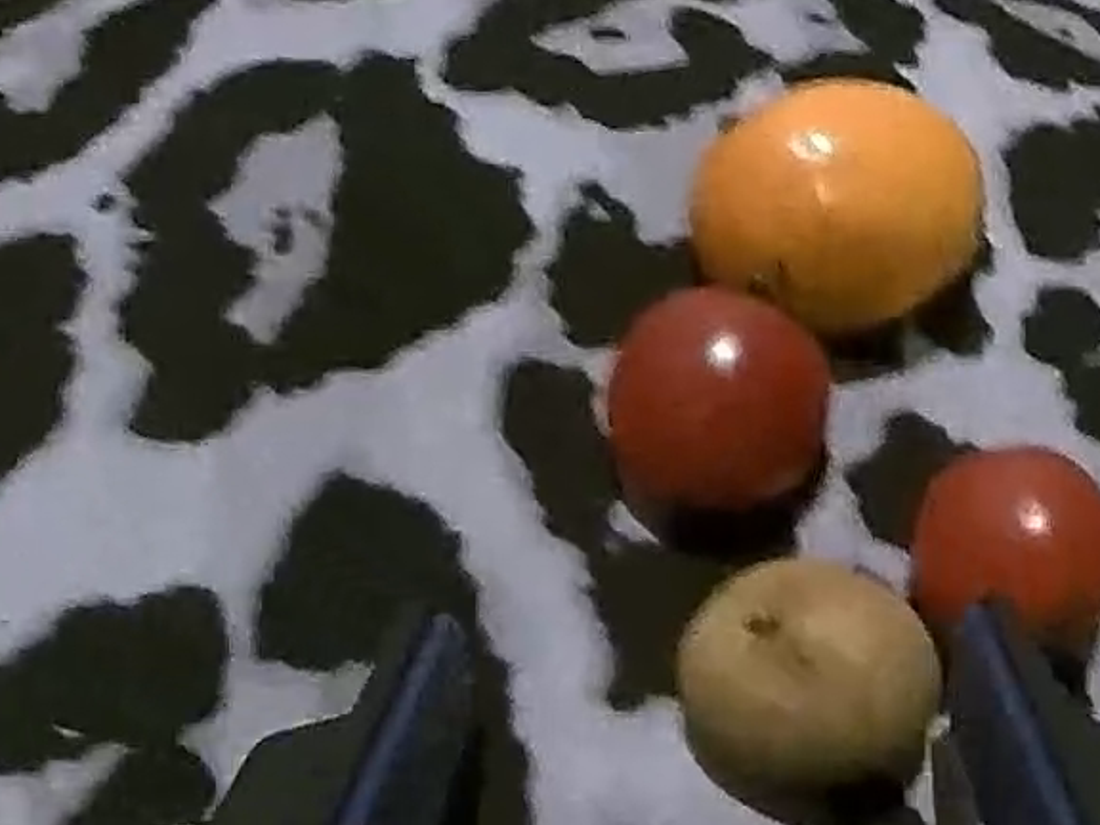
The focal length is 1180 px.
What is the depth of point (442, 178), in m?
0.19
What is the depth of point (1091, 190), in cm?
20.6
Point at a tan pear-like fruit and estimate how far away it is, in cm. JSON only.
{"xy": [808, 675], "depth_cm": 12.2}
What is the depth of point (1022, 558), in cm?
13.3
